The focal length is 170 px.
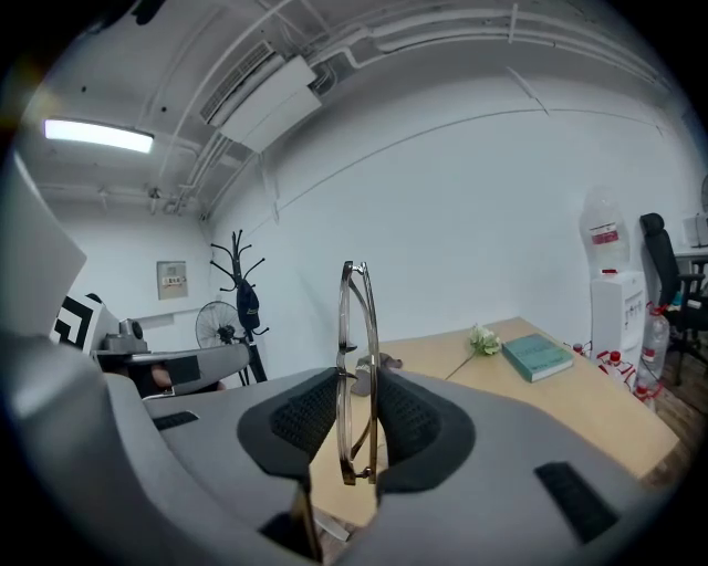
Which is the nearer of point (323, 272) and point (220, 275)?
point (323, 272)

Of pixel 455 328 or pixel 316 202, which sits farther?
pixel 316 202

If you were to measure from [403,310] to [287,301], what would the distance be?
4.079 ft

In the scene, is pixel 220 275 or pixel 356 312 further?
pixel 220 275

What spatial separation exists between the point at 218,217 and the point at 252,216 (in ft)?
4.173

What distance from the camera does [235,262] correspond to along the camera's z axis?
3.785 feet

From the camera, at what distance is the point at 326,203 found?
153.8 cm

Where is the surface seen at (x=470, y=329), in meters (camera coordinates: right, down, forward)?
(0.780, 0.327, 0.978)

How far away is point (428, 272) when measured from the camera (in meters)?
1.168

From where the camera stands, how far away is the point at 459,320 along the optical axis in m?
1.073

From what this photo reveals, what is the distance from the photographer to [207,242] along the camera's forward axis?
2.612 m

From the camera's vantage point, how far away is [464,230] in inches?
41.42

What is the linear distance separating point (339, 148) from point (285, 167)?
0.792m

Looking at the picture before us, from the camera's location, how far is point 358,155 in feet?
4.549

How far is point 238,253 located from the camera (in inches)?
46.82

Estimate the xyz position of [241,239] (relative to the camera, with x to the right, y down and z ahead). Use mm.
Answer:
(-1678, -627, 2175)

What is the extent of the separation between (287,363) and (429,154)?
2592 mm
